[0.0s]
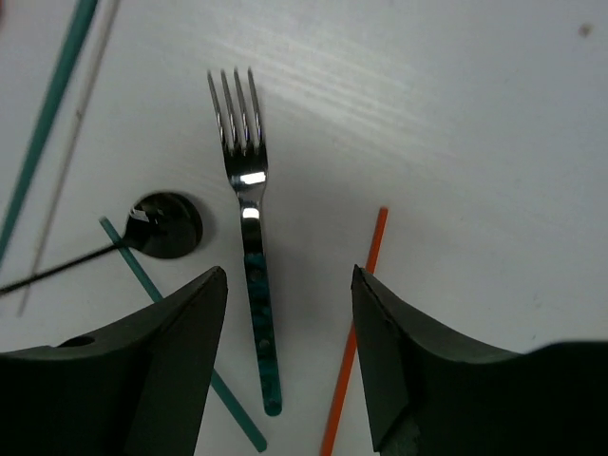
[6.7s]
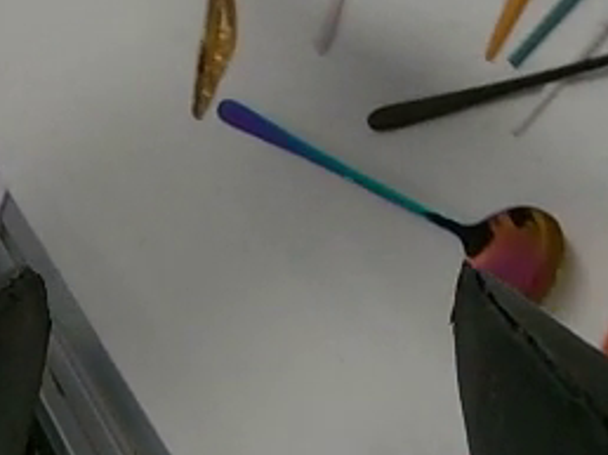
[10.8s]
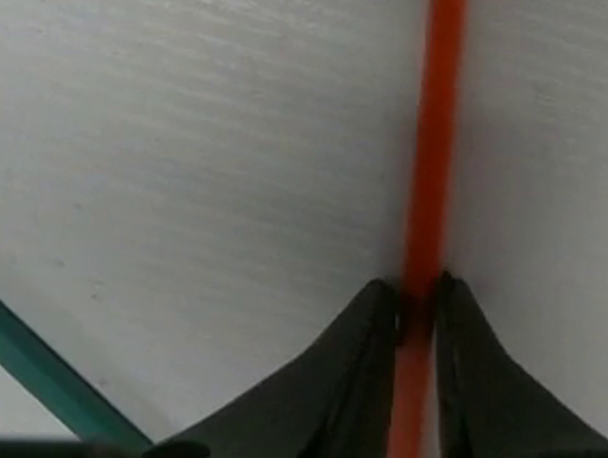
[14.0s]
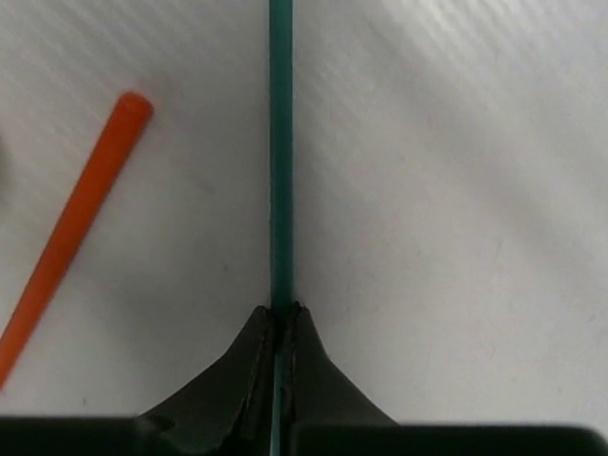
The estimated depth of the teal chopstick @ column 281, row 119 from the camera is 12.6 cm.
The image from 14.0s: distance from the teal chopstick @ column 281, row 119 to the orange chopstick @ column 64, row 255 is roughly 6.5 cm
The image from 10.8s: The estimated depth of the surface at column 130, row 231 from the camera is 15.1 cm.
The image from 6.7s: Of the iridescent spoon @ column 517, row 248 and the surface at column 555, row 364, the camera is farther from the iridescent spoon @ column 517, row 248.
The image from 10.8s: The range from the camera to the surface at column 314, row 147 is 13.7 cm.
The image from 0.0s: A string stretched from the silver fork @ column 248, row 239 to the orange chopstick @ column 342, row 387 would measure 12.2 cm.
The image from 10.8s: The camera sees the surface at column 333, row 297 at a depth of 15.2 cm.
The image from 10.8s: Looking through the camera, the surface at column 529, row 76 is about 12.4 cm away.
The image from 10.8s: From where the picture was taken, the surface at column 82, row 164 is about 14.6 cm away.
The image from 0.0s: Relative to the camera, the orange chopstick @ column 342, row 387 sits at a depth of 25.1 cm.
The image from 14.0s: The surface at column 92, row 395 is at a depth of 16.1 cm.
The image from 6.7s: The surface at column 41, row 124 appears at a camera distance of 55.1 cm.
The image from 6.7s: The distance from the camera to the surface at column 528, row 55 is 35.3 cm.
